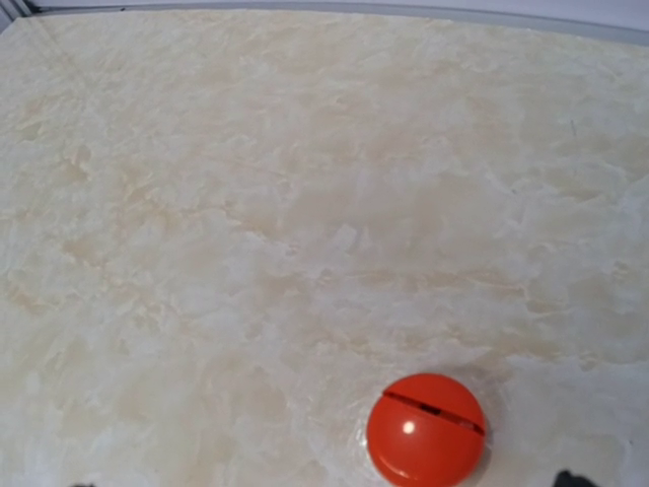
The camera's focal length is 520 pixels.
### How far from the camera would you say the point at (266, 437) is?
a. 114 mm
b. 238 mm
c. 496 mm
b

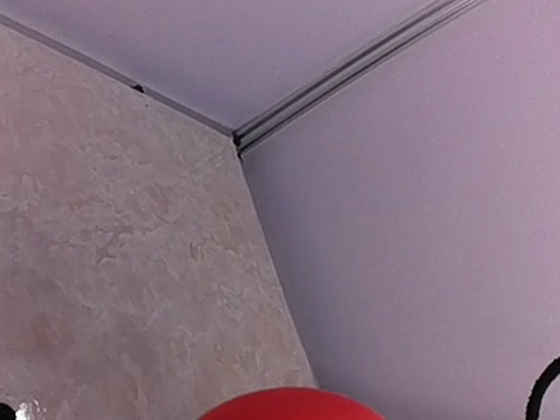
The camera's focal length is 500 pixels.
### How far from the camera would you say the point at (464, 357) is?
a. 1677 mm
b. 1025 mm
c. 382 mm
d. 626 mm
d

